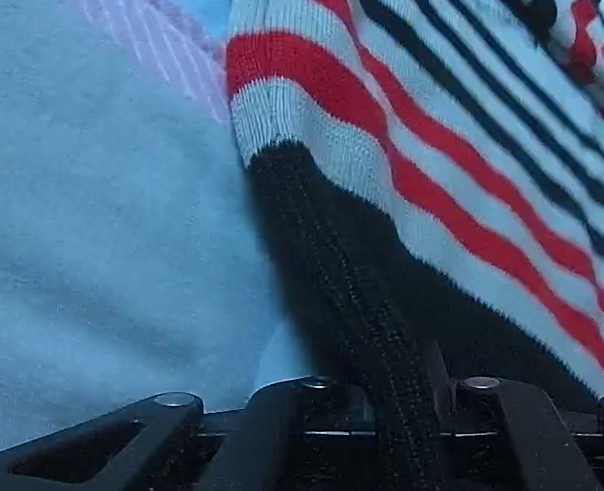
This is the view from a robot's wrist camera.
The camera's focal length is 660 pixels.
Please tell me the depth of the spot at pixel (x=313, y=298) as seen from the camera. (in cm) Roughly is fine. 15 centimetres
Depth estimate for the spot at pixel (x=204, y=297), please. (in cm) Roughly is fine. 13 centimetres
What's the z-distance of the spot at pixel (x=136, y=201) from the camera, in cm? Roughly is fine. 13 centimetres
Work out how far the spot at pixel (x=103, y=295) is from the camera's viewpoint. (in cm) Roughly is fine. 11 centimetres
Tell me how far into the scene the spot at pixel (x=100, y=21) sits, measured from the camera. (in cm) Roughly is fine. 13 centimetres
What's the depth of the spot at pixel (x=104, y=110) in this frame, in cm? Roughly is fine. 13 centimetres
